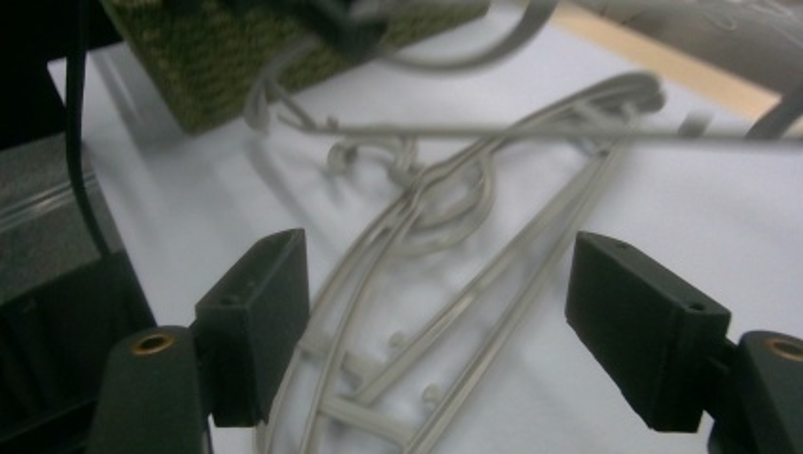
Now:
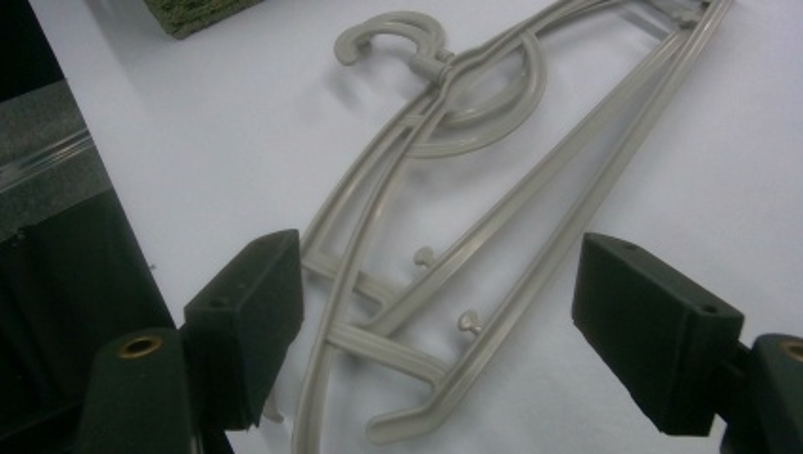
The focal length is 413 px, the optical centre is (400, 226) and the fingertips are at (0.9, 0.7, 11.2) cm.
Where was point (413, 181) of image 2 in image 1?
[390, 274]
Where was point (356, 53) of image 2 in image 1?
[344, 160]
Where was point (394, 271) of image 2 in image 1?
[374, 350]
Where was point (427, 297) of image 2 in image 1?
[400, 372]
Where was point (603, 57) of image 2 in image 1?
[541, 173]
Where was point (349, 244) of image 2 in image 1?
[340, 325]
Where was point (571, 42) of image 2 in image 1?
[514, 160]
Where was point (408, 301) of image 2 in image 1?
[385, 375]
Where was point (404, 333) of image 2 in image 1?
[379, 404]
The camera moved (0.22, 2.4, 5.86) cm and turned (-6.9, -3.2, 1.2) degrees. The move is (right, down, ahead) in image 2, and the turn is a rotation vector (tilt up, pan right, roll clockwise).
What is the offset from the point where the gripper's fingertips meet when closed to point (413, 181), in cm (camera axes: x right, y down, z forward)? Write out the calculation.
Same point in image 1: (390, 274)
Lens distortion: small
With the camera's turn undone = (390, 274) rotated by (6.9, 3.2, -1.2) degrees = (414, 224)
Disparity in y = 224 - 181 = 43 px
Pixels from centre = 224 - 226 = -2 px
Depth = (focal length * move down - pixels from centre * move ahead) / disparity = (413 * 2.4 - (-2) * 5.86) / 43 = (991.2 - (-11.72)) / 43 = 1002.92 / 43 = 23.3 cm
Right of the camera = (x - centre x) * depth / focal length = (413 - 400) * 23.3 / 413 = 0.7 cm
Down from the camera = (y - centre y) * depth / focal length = (181 - 226) * 23.3 / 413 = -2.5 cm
Offset = (right, down, depth) - fingertips = (0.7, -2.5, 23.3) - (0.9, 0.7, 11.2) = (-0.2, -3.2, 12.1) cm
Between the fingers? no
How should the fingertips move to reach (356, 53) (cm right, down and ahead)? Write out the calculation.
Same point in image 1: (344, 160)
Lens distortion: small
With the camera's turn undone = (344, 160) rotated by (6.9, 3.2, -1.2) degrees = (364, 109)
Disparity in y = 109 - 53 = 56 px
Pixels from centre = 109 - 226 = -117 px
Depth = (focal length * move down - pixels from centre * move ahead) / disparity = (413 * 2.4 - (-117) * 5.86) / 56 = (991.2 - (-685.62)) / 56 = 1676.82 / 56 = 29.9 cm
Right of the camera = (x - centre x) * depth / focal length = (356 - 400) * 29.9 / 413 = -3.2 cm
Down from the camera = (y - centre y) * depth / focal length = (53 - 226) * 29.9 / 413 = -12.5 cm
Offset = (right, down, depth) - fingertips = (-3.2, -12.5, 29.9) - (0.9, 0.7, 11.2) = (-4.1, -13.2, 18.7) cm
Between the fingers? no
